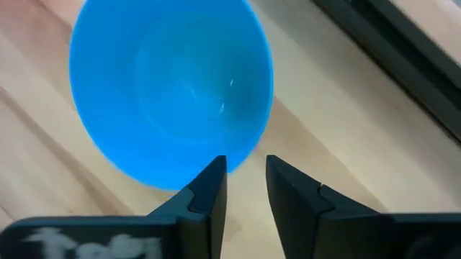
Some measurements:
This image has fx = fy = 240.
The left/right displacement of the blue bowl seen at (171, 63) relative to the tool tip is 51 mm left.
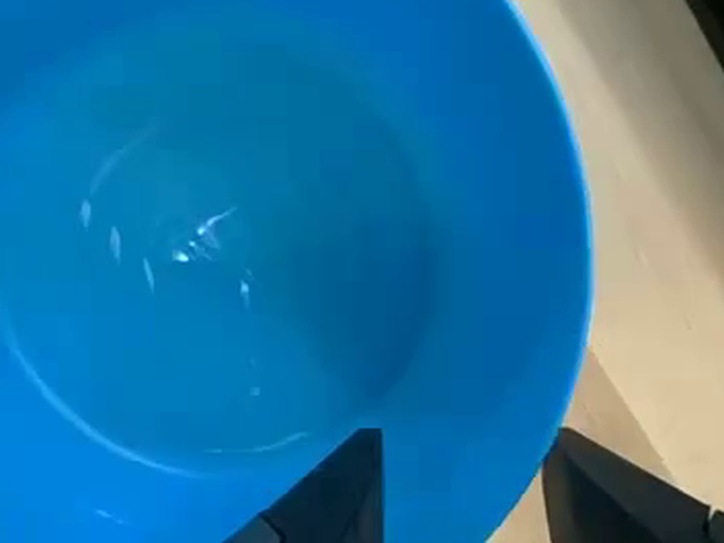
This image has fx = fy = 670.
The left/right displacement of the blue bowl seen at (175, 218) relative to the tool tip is 59 mm left.
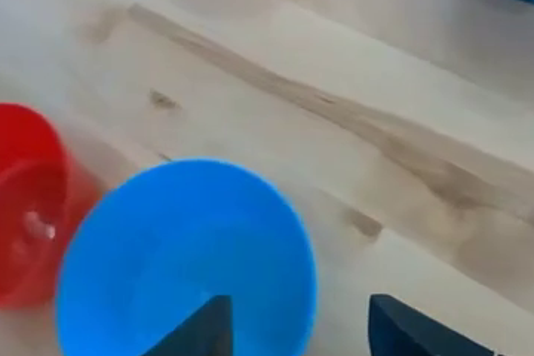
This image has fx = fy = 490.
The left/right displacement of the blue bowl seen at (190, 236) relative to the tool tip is 51 mm left.
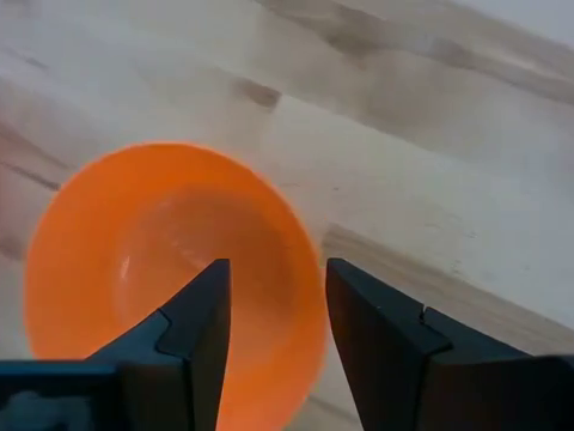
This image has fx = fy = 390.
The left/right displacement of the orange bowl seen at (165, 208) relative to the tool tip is 51 mm left.
